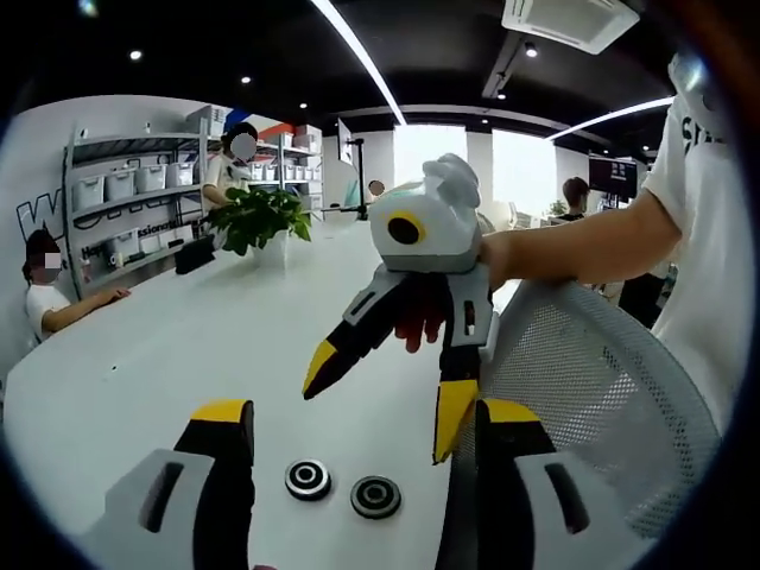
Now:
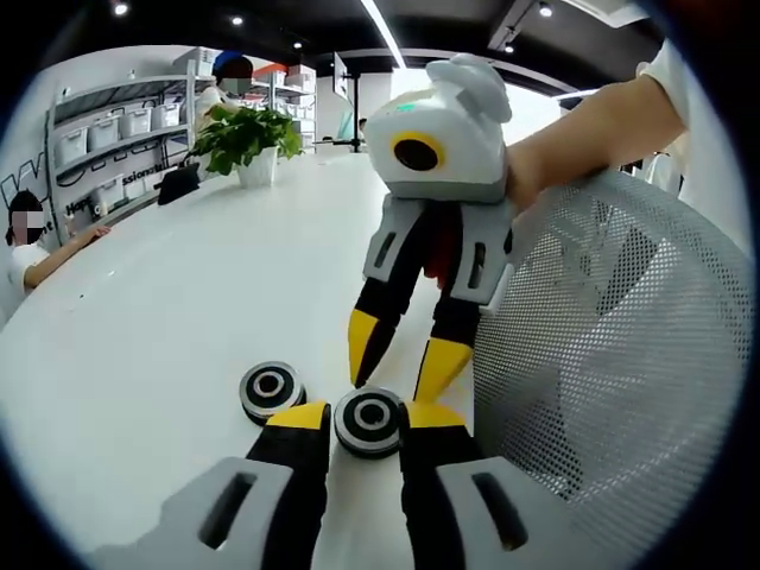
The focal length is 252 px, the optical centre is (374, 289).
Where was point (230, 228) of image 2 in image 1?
[252, 321]
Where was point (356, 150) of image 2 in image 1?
[363, 217]
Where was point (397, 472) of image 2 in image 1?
[391, 527]
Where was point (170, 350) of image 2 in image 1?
hidden
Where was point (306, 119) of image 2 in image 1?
[314, 180]
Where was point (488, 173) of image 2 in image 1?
moved
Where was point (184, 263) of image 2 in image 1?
[214, 355]
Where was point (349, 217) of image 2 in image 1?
hidden
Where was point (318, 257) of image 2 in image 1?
hidden
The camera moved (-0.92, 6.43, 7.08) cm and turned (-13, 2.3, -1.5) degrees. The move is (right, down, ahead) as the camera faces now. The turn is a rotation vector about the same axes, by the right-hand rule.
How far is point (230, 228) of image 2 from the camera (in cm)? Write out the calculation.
Match in image 1: (252, 321)
Lens distortion: too large to triangulate
Depth ≈ 40.5 cm
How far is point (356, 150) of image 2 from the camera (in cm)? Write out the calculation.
Match in image 1: (363, 217)
Lens distortion: too large to triangulate
Depth ≈ 194.8 cm
